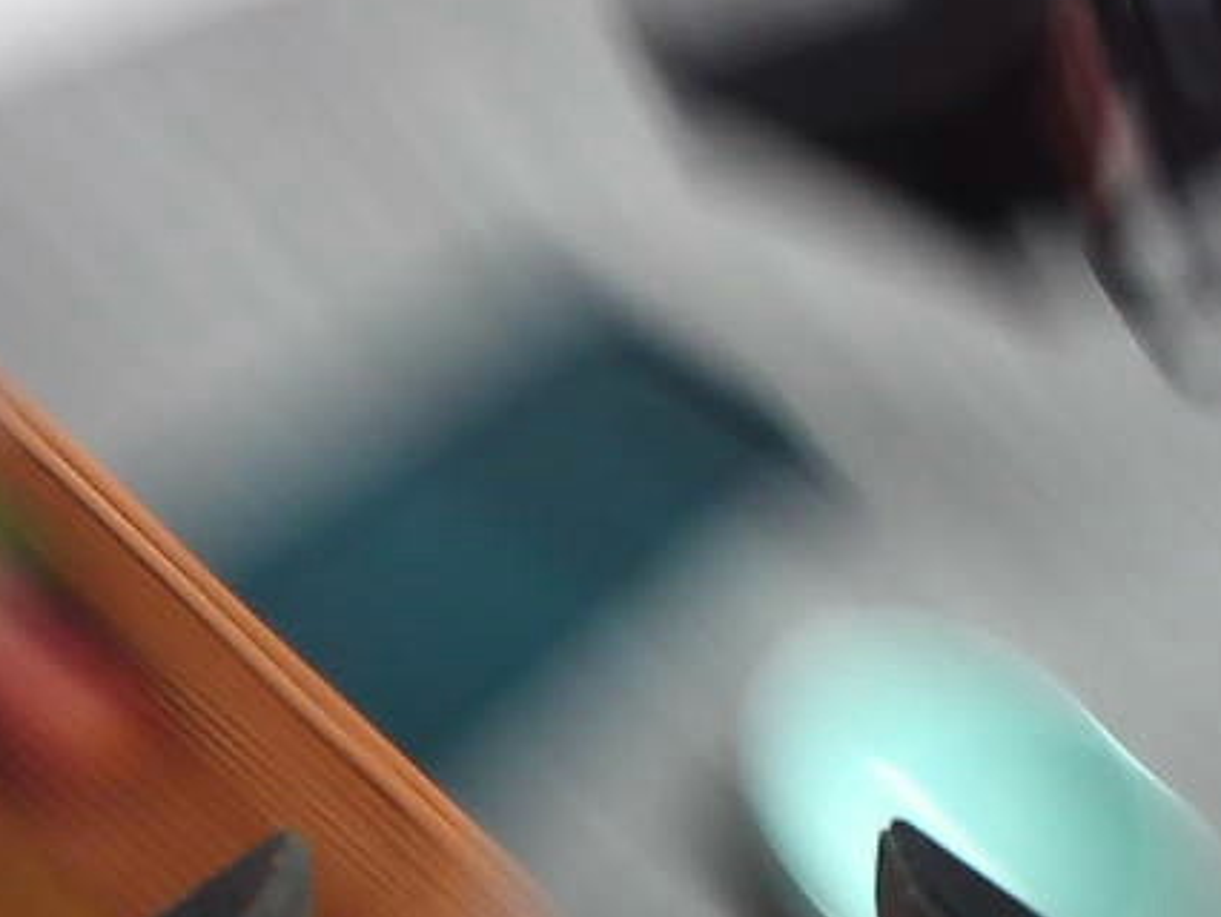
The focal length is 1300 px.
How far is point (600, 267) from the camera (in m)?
0.69
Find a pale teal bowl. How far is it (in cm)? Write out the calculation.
Location: (993, 812)
Edge pixels: (746, 811), (1210, 827)
Size in the image = √((1210 − 746)² + (827 − 811)²) = 464 px
Real size ≈ 16.8 cm
Depth = focal length × real size ÷ size in the image = 1300 × 16.8 ÷ 464 = 47.1 cm
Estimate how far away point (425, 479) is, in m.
0.56
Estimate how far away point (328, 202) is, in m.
0.71
